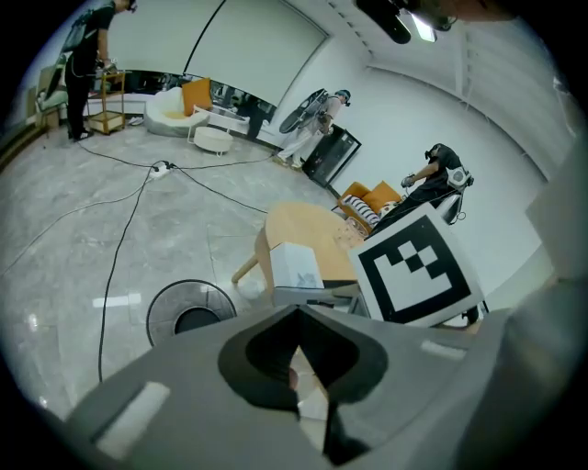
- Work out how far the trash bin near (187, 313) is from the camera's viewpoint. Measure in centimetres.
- 42.1 centimetres
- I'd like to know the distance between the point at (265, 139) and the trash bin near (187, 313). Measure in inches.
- 116.1 inches
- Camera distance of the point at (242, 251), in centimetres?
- 77.1 centimetres
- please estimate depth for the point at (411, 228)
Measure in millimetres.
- 70 millimetres
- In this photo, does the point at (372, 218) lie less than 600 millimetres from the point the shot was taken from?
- no
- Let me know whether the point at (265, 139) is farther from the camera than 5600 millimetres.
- no
